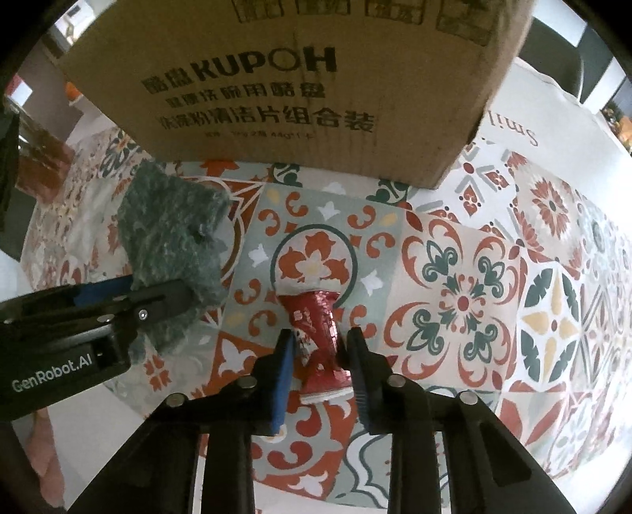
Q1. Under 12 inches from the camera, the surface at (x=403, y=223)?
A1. yes

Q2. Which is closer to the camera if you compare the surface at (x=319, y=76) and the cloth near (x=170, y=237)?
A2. the surface at (x=319, y=76)

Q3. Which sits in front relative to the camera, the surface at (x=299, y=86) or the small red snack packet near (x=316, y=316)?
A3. the surface at (x=299, y=86)

